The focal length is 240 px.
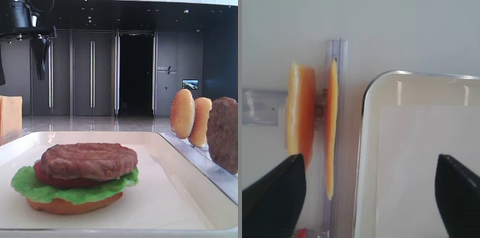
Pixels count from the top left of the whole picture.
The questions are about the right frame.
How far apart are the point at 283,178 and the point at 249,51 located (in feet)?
0.550

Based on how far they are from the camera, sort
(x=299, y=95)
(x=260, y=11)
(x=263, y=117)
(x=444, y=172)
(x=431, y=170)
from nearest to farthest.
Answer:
(x=444, y=172)
(x=299, y=95)
(x=260, y=11)
(x=263, y=117)
(x=431, y=170)

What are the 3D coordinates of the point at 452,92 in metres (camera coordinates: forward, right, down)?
(0.244, 0.093, -0.027)

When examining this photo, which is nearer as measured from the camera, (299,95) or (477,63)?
(299,95)

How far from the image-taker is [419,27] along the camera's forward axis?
22.7cm

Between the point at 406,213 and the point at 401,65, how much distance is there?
0.527ft

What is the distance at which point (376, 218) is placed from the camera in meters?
0.271

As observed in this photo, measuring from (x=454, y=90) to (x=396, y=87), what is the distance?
60mm

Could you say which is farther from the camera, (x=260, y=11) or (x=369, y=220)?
(x=369, y=220)

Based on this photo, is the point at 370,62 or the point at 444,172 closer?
the point at 444,172

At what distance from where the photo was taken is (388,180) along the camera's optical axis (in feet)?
0.859

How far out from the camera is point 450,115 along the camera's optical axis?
0.250m

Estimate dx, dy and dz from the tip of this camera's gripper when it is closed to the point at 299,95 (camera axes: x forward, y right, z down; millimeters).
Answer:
(21, -41, -37)

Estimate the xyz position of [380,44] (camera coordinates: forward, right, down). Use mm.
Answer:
(229, 18, -71)

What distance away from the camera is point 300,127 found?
150 mm

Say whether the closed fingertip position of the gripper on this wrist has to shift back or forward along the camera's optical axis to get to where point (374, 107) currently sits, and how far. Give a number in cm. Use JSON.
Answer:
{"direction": "forward", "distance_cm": 12.0}

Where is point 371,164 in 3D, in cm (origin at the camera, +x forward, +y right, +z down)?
(25.5, 1.1, 4.7)

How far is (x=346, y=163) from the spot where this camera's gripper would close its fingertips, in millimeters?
135

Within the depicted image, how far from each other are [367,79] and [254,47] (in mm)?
106

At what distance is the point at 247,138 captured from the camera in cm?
24.0

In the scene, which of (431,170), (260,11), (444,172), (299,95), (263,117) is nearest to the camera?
(444,172)

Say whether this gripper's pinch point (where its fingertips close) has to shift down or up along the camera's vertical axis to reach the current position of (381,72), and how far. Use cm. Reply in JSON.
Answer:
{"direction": "up", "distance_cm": 6.9}

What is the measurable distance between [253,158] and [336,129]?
8.6 cm

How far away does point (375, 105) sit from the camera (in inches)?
9.51

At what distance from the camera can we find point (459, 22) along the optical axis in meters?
0.228

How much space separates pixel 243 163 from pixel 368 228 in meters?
0.146

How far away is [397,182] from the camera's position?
0.263m
